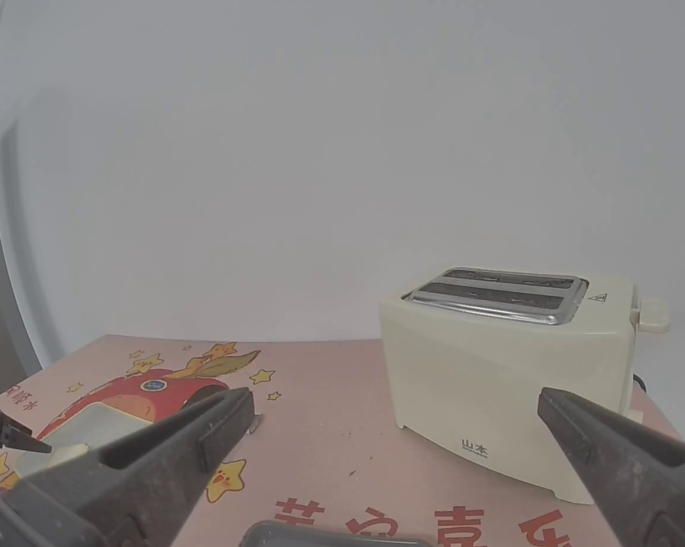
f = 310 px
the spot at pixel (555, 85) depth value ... 33.1 centimetres.
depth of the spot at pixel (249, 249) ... 56.2 centimetres.
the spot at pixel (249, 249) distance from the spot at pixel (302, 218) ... 12.4 centimetres.
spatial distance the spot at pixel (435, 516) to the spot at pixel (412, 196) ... 39.9 centimetres.
